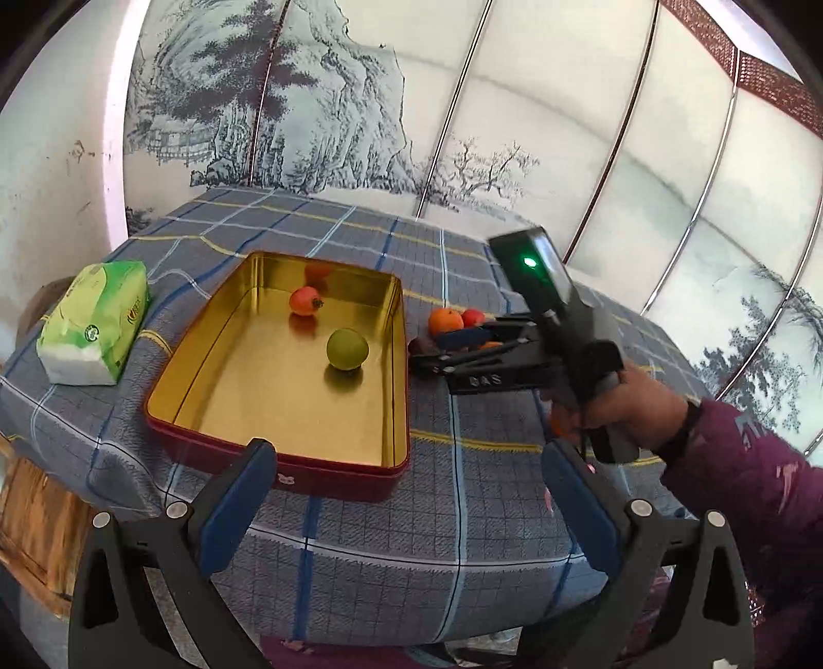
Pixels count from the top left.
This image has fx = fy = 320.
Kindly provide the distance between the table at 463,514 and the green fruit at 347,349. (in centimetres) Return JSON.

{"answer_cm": 16.5}

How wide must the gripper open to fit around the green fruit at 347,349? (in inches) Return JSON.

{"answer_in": 1.4}

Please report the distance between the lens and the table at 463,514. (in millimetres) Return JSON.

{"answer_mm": 209}

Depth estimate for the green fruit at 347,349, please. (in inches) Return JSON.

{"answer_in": 10.6}

